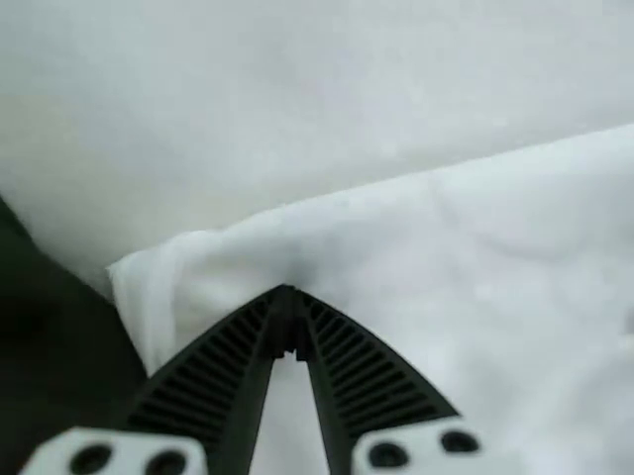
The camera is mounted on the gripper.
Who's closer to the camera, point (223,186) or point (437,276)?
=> Point (223,186).
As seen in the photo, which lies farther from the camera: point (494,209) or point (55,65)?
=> Point (494,209).
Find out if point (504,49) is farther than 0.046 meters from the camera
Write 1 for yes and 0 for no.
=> 1
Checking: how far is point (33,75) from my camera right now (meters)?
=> 0.109 meters.
